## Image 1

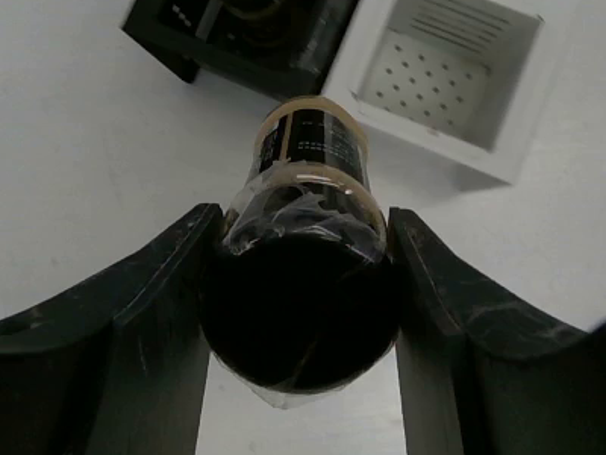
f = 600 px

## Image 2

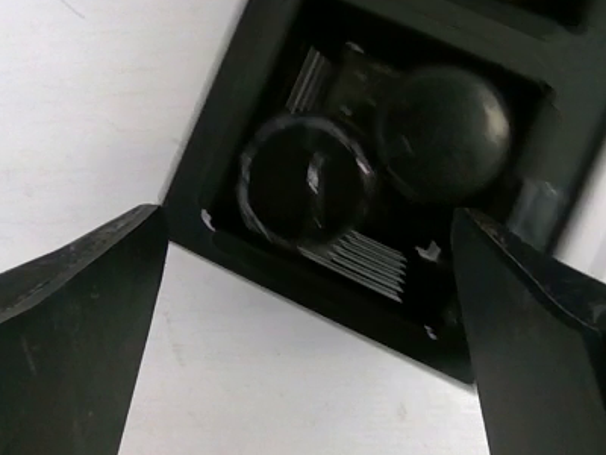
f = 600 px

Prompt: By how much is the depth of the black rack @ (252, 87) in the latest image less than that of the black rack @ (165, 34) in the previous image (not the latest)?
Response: 0.136 m

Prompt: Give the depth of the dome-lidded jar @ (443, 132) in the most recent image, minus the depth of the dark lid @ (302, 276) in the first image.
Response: 0.051 m

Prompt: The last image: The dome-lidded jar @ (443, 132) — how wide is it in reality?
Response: 0.037 m

